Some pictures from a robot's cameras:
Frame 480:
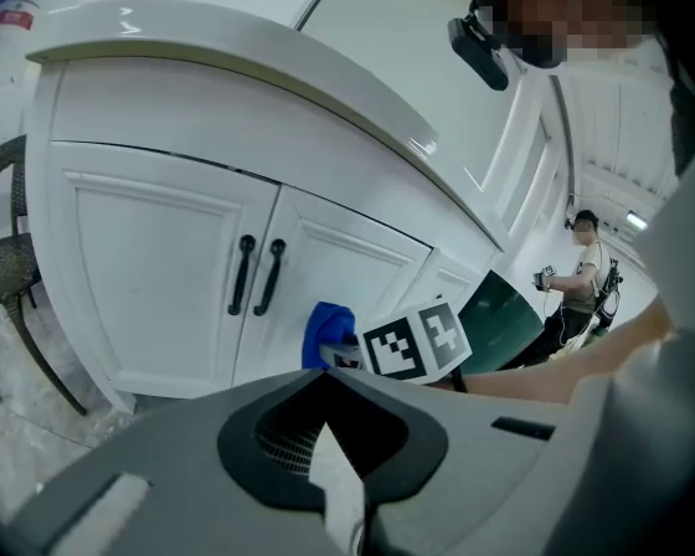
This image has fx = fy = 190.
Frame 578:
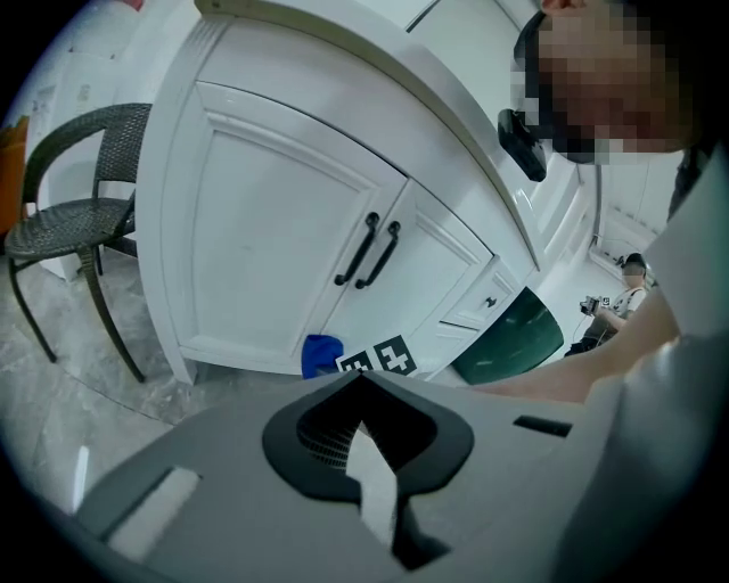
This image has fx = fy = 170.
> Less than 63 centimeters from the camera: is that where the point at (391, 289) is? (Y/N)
Y
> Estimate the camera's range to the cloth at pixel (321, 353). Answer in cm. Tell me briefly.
That's 31.5 centimeters.
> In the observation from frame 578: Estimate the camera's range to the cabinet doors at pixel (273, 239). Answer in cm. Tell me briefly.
It's 21.0 centimeters away.
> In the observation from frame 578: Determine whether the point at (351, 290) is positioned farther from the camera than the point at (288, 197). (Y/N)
Y
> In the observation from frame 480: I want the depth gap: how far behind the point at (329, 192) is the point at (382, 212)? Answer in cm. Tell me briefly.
4.7 centimeters.
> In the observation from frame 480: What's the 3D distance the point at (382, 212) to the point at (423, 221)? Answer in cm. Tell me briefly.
It's about 8.7 centimeters.
